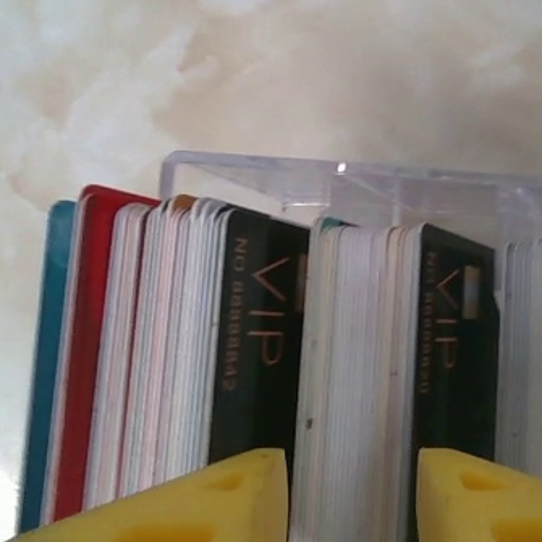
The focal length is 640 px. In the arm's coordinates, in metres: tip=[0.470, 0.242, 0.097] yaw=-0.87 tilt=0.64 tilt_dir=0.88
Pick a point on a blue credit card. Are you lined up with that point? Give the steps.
Blue credit card: pixel (49, 337)
Spot straight below the gripper: (356, 476)
Offset right in the picture ≈ -0.048 m
Offset up in the picture ≈ 0.021 m
Picture right, in the arm's axes = (cos(yaw), sin(yaw)) = (cos(-0.87), sin(-0.87)) = (0.645, -0.764)
Picture up, in the arm's axes = (-sin(yaw), cos(yaw)) = (0.764, 0.645)
Move = offset right · picture right + offset up · picture up = -0.048 · (0.645, -0.764) + 0.021 · (0.764, 0.645) = (-0.015, 0.050) m
New position = tip + move = (0.470, 0.242) + (-0.015, 0.050) = (0.455, 0.292) m
Distance to move = √((-0.015)² + 0.050²) = 0.052 m
Lined up (within 0.02 m)? 0.052 ≥ 0.02, so no
